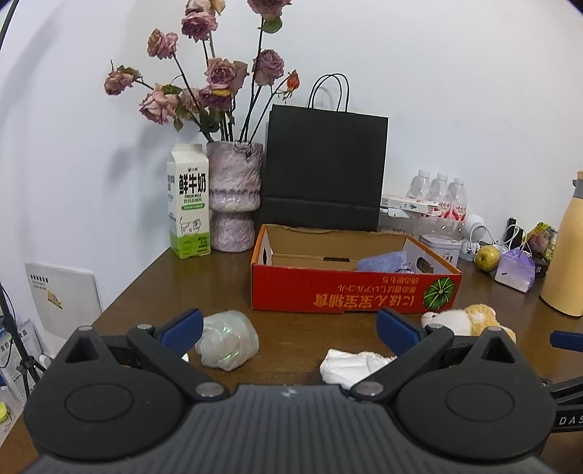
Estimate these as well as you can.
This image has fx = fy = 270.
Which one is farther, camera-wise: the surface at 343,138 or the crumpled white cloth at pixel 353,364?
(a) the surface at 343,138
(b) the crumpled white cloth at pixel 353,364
a
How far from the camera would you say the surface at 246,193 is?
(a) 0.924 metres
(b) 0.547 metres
b
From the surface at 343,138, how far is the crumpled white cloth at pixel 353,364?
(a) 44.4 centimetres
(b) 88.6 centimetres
a
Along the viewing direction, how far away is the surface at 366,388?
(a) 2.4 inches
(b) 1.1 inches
a
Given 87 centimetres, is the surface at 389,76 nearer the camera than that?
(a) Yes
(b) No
a
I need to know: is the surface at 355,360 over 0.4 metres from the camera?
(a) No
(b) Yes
a
